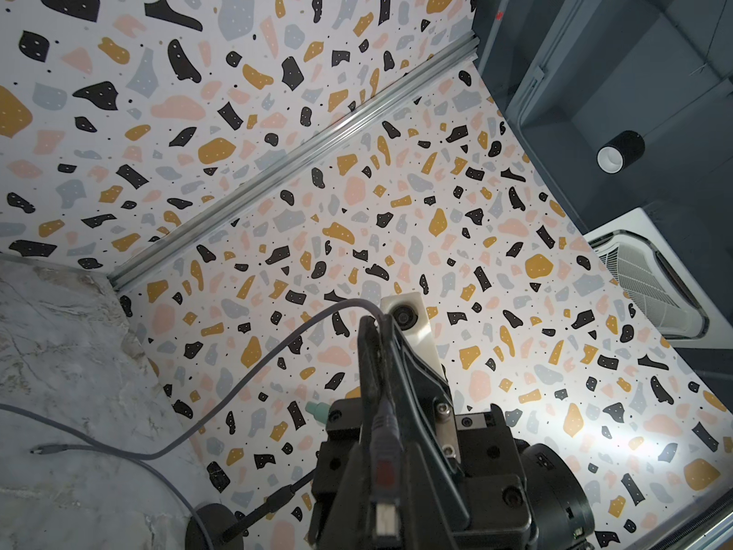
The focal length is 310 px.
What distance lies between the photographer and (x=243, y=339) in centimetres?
68.2

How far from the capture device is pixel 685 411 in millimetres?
623

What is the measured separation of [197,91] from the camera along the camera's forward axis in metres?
0.478

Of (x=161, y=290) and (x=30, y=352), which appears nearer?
(x=30, y=352)

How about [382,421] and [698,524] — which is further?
[698,524]

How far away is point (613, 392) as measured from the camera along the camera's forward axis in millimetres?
651

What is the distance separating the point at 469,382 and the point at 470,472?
584 mm

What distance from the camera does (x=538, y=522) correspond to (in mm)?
168

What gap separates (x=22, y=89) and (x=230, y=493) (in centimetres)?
67.5

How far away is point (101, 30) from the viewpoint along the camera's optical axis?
36.3 cm

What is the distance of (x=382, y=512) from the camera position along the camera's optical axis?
2.76 inches

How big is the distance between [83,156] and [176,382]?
427 millimetres

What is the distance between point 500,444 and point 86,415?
560mm

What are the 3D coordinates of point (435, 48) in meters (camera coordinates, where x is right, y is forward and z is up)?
(0.158, 0.705, 0.475)

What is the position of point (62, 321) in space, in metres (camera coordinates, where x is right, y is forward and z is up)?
(-0.470, 0.501, -0.068)

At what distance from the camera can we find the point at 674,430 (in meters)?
0.617

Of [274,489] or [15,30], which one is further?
[274,489]

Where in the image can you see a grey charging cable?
(252,372)
